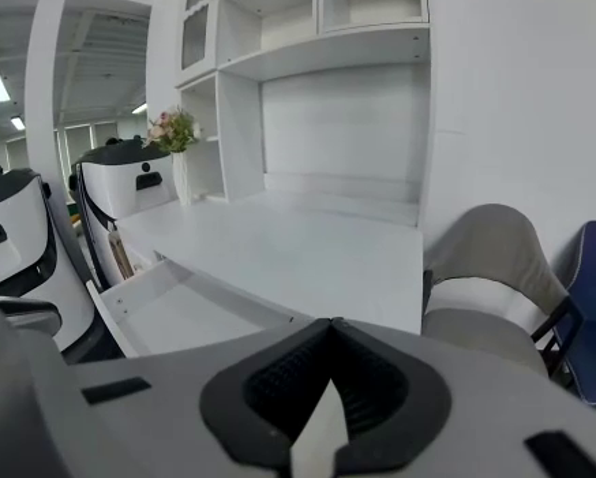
Prompt: Give me the difference in range between the drawer at (168,297) and the spot at pixel (228,272), the first being farther.
Response: Something like 0.132 metres.

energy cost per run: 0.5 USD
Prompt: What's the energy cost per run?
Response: The energy cost is 0.5 USD per run.

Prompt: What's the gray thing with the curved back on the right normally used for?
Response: sitting on

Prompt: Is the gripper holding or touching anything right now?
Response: It doesn't appear to be holding anything.

Prompt: Tell which is farther away: the spot at pixel (212,258) or the spot at pixel (419,165).
Response: Probably the spot at pixel (419,165).

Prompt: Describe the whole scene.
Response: An indoor room with a white desk and built-in shelves against a white wall, seen over a gray and black gripper. The desk has a pulled-out compartment at the front and a white vase of flowers at its left end. White and black machines stand on the left, and a gray chair and part of a blue one are on the right.

Prompt: The drawer at (168,297) and the spot at pixel (366,175): distance?
Response: Around 0.752 metres, point to point.

Prompt: Looking at this photo, what's the depth of the spot at pixel (366,175)?
Response: Somewhere near 0.733 metres.

